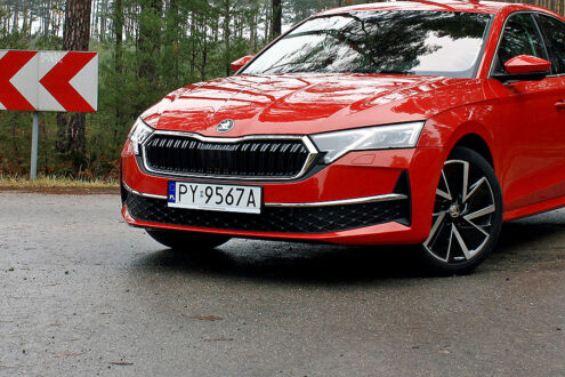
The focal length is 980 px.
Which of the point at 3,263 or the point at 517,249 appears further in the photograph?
the point at 517,249

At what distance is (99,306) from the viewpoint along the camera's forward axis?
16.3ft

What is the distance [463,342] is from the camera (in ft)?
14.7

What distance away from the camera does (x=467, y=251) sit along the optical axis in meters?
6.04

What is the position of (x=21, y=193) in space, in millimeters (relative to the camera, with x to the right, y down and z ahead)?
(-2798, 56, 10425)

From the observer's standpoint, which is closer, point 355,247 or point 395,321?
point 395,321

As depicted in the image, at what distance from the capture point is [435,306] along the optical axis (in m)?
5.16

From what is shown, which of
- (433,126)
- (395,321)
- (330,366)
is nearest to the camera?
(330,366)

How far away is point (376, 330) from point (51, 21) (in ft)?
53.7

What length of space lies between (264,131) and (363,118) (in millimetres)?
563

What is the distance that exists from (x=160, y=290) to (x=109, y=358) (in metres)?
1.35

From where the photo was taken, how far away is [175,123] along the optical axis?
588 centimetres

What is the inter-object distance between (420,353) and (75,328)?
61.4 inches

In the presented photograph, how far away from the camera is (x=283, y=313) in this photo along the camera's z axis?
493 centimetres

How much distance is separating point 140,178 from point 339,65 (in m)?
1.70

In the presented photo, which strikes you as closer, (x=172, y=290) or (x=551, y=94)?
(x=172, y=290)

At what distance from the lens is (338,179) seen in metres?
5.41

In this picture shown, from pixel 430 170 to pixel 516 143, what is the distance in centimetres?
124

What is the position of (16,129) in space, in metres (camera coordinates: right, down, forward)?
(-4.86, -1.07, 17.74)

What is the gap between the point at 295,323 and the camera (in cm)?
472

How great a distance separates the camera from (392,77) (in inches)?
251

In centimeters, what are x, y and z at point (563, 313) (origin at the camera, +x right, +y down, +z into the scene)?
(142, 63, 511)

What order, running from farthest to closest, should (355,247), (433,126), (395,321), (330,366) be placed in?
1. (355,247)
2. (433,126)
3. (395,321)
4. (330,366)
